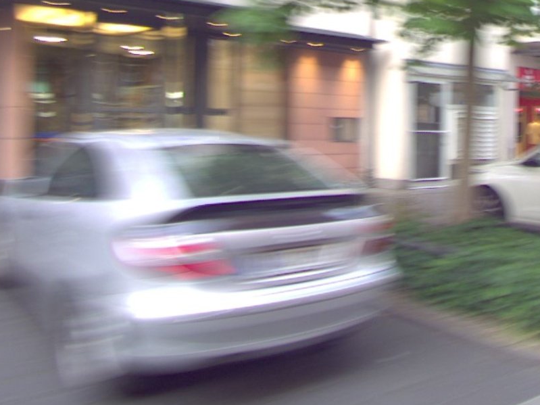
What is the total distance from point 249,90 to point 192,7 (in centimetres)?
303

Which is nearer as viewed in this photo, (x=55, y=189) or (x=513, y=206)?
(x=55, y=189)

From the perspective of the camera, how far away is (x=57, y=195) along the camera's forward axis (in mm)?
5238

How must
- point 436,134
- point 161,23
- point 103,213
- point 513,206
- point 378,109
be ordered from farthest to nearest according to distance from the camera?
point 436,134, point 378,109, point 161,23, point 513,206, point 103,213

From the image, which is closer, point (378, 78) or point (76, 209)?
point (76, 209)

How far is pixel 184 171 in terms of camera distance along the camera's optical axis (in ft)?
12.4

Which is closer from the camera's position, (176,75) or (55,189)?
(55,189)

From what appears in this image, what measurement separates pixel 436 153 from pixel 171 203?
1332 centimetres

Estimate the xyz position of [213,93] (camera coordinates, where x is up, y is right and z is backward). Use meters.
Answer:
(1.93, -1.01, -12.48)

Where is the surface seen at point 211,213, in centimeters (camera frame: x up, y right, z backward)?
(-5, -30, -372)

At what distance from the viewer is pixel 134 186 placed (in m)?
3.92

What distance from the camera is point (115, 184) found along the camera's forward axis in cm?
417

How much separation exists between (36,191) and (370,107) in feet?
31.7

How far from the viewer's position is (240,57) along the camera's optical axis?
12326 mm

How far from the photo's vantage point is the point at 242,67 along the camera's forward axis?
1276 centimetres

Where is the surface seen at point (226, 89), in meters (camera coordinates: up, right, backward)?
(2.03, -0.80, -12.67)

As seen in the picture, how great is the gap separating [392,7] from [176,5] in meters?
5.84

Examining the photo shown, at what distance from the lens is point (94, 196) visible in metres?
4.31

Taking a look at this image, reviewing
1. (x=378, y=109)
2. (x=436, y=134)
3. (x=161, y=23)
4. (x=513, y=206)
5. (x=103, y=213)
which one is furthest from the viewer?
(x=436, y=134)

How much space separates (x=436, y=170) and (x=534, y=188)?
7.69 meters

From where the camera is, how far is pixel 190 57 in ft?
38.9

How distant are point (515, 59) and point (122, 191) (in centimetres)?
1513

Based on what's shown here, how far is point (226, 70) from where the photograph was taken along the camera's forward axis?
12.6 metres
